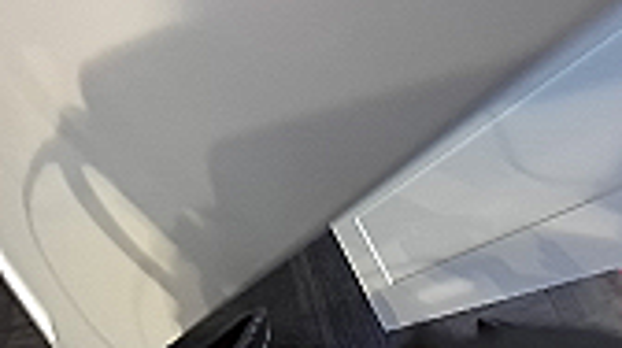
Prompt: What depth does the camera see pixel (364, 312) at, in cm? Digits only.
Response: 98.8

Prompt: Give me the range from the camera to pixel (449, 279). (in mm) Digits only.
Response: 724

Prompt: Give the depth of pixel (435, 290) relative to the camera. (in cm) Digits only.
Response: 75.8

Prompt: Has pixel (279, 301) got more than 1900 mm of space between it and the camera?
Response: No.

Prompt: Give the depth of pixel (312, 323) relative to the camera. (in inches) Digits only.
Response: 35.0

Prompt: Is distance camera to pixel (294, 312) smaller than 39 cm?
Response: No.

